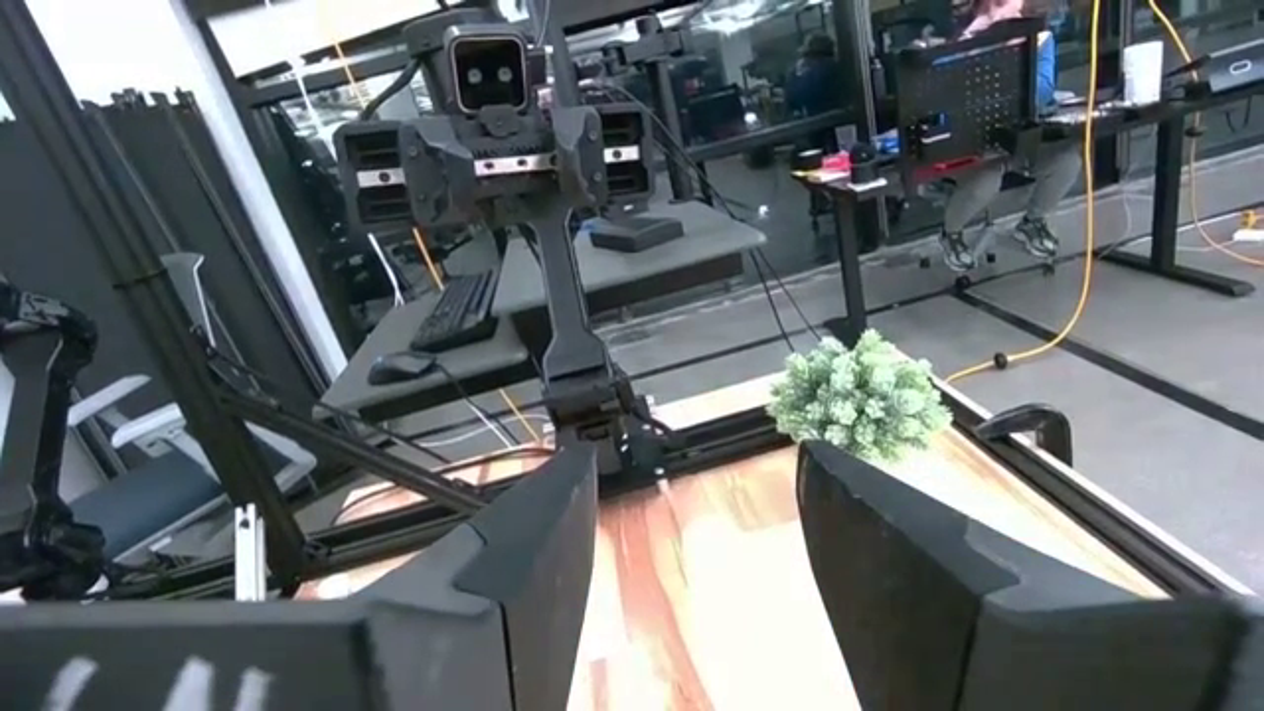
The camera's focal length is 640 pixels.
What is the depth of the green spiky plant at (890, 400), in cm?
54.5
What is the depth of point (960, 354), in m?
2.534
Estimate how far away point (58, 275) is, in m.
2.265
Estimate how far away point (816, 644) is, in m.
0.460
